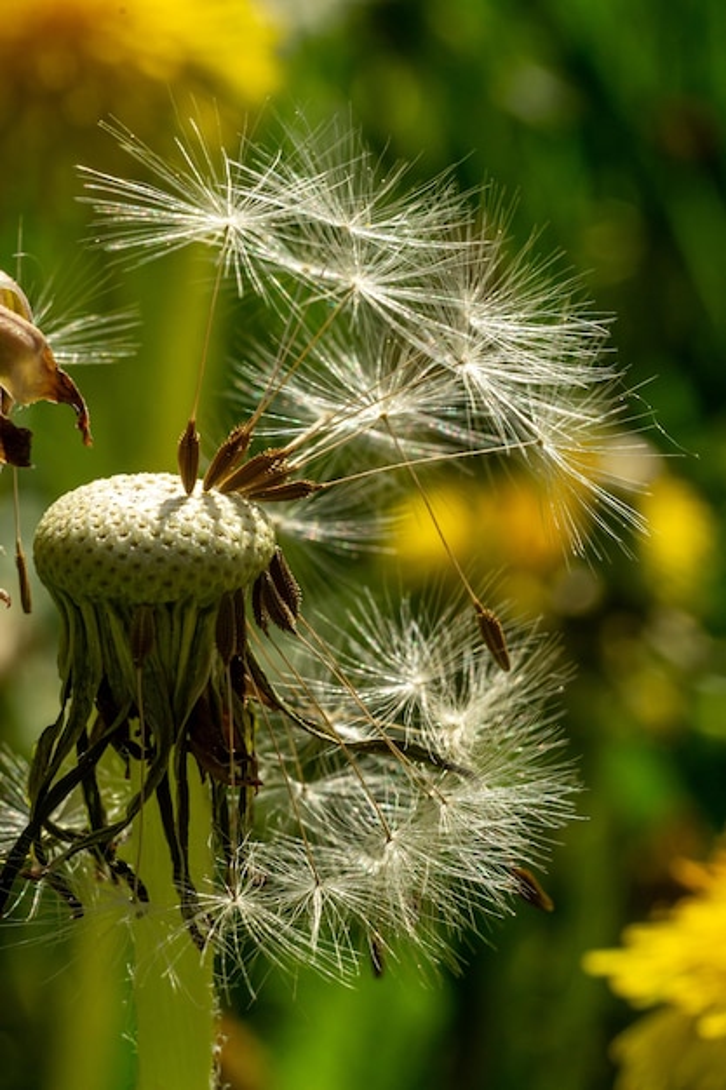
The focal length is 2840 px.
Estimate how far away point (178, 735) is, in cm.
14.3
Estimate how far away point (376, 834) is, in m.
0.159
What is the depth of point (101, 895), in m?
0.149
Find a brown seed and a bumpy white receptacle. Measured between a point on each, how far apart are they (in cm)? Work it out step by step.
Brown seed: at (188, 457), depth ~ 14.5 cm
Bumpy white receptacle: at (150, 542), depth ~ 14.1 cm
Gap across the image ~ 0.5 cm
Depth gap = 14.5 - 14.1 = 0.4 cm
Straight-line distance = sqrt(gap across the image**2 + depth gap**2) = sqrt(0.5**2 + 0.4**2) = 0.6 cm
